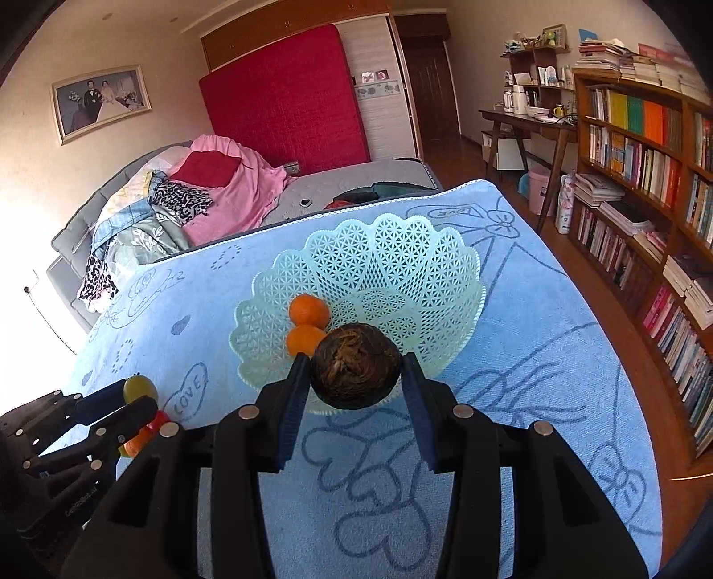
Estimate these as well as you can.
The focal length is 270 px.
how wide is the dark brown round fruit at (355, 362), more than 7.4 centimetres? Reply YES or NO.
NO.
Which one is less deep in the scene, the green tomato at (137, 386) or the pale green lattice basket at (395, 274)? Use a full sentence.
Weighing the green tomato at (137, 386) against the pale green lattice basket at (395, 274) for camera distance, the nearer is the green tomato.
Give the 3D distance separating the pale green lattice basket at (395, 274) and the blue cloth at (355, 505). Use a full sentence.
The pale green lattice basket at (395, 274) and the blue cloth at (355, 505) are 221 millimetres apart.
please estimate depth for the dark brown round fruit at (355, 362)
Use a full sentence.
From where the picture was taken, the dark brown round fruit at (355, 362) is about 109 millimetres away.
